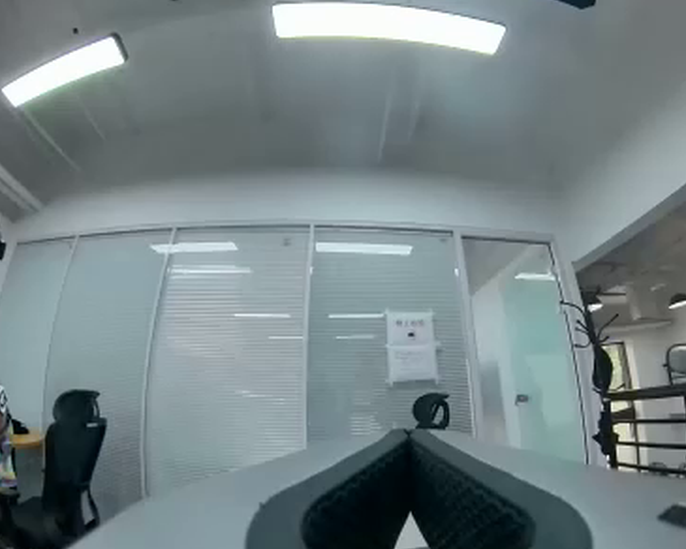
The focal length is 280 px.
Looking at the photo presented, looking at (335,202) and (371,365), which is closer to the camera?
(371,365)

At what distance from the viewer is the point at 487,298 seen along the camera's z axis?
1.920 metres

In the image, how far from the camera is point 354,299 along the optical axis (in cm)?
192.4

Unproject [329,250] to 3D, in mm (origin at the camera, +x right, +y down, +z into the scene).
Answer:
(-97, -170, 2084)

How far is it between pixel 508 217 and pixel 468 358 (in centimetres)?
131.3

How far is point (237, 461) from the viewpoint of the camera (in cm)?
154.9

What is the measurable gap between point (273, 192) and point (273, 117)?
3.257 feet

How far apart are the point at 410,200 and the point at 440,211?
26.4 centimetres

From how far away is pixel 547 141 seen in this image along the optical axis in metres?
2.363

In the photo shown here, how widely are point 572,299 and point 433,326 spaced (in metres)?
1.269

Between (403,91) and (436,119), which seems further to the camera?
(436,119)

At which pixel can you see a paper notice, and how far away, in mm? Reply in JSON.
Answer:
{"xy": [416, 354], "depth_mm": 1745}

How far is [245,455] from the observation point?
1.560 m

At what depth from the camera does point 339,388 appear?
1.696 metres

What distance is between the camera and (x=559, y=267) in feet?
6.431

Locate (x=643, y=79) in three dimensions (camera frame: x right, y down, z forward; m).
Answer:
(2.181, -1.610, 1.173)

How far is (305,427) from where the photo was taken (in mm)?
1611

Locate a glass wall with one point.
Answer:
(249,354)

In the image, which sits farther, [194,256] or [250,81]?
[250,81]
